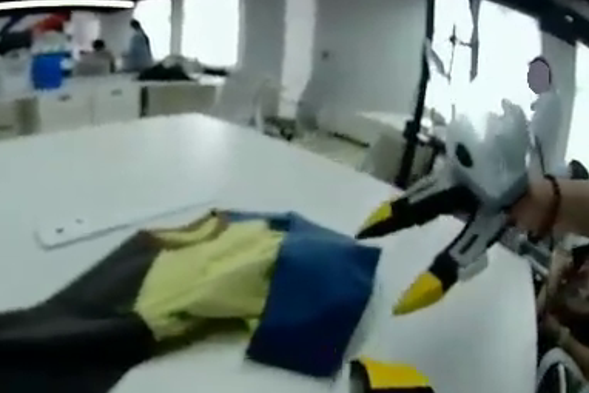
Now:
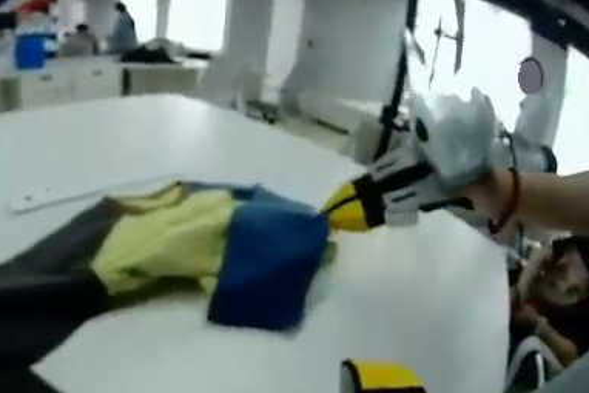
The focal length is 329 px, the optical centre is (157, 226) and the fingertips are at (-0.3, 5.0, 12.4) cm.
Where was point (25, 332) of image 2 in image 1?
[68, 381]
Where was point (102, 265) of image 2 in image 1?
[147, 308]
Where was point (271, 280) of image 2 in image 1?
[319, 321]
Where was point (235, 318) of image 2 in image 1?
[279, 360]
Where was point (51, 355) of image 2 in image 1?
out of view
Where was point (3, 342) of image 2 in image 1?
out of view
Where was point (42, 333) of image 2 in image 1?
[86, 383]
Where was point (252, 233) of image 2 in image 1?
[298, 269]
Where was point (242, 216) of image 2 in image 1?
[288, 251]
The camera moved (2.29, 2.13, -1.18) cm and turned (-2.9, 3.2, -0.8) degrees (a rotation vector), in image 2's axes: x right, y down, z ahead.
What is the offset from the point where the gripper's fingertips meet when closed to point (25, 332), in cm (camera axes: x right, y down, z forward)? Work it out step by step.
Match in image 1: (68, 381)
Lens distortion: too large to triangulate
Depth ≈ 23.0 cm
Right of the camera ≈ -10.2 cm
Down from the camera ≈ 8.2 cm
From the fingertips = (right, down, depth) - fingertips = (-10.2, 8.2, 23.0) - (-0.3, 5.0, 12.4) = (-9.9, 3.2, 10.6) cm
Would closing now pinch that exact spot? no
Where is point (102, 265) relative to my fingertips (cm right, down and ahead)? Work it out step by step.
Match in image 1: (147, 308)
Lens distortion: small
With the camera's turn undone = (147, 308) rotated by (2.9, -3.2, 0.8) degrees = (128, 290)
Shift in x = 128 - 102 = 26 px
Pixels from centre = 128 - 157 = -29 px
Depth = (focal length × move right - pixels from centre × move ahead) / shift = (329 × 2.29 - (-29) × (-1.18)) / 26 = (753.41 - 34.22) / 26 = 719.19 / 26 = 27.7 cm
Right of the camera = (x - centre x) × depth / focal length = (102 - 157) × 27.7 / 329 = -4.6 cm
Down from the camera = (y - centre y) × depth / focal length = (265 - 226) × 27.7 / 329 = 3.3 cm
From the fingertips = (right, down, depth) - fingertips = (-4.6, 3.3, 27.7) - (-0.3, 5.0, 12.4) = (-4.3, -1.7, 15.3) cm
Would closing now pinch that exact spot? no
